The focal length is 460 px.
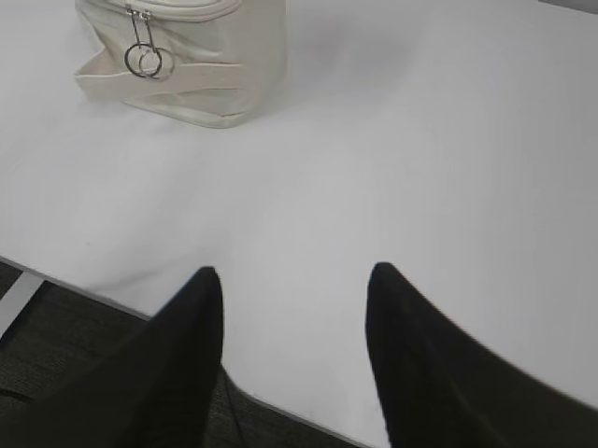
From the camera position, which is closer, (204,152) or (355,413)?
(355,413)

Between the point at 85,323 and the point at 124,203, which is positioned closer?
the point at 124,203

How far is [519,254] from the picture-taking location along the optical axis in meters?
0.377

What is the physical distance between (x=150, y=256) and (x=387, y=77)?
1.074 ft

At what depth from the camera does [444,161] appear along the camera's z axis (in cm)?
44.5

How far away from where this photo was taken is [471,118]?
0.485m

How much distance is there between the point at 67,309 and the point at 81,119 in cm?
78.0

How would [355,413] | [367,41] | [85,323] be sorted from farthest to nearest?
1. [85,323]
2. [367,41]
3. [355,413]

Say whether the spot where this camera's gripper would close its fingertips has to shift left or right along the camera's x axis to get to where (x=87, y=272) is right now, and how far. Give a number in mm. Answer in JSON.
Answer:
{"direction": "left", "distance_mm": 175}

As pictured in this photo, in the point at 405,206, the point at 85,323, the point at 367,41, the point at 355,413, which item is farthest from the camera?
the point at 85,323

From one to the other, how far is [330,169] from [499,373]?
375 mm

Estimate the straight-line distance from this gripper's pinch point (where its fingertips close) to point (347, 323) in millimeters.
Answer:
232

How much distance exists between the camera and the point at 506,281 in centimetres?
36.2

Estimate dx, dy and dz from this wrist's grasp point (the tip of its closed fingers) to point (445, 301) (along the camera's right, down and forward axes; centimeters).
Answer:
(11.2, 4.7, 23.2)

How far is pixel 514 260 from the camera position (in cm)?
37.3

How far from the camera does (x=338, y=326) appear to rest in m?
0.341

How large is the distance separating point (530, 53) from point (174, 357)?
0.600m

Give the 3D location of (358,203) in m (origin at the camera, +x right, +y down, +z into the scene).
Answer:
(0.052, -0.003, 0.414)

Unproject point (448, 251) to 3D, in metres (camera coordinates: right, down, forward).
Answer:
(0.121, 0.037, 0.380)

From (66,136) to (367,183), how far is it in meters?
0.310

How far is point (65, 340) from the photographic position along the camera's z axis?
42.10 inches

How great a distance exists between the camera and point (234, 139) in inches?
18.51

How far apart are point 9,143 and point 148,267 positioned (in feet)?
0.731

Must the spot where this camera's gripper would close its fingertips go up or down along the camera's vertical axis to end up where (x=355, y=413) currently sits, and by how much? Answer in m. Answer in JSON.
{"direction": "down", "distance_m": 0.109}

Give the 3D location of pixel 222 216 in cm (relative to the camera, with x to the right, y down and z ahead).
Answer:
(-7.0, 0.8, 40.8)

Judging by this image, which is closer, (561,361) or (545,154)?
(561,361)

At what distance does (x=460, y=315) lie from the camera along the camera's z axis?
1.134 ft
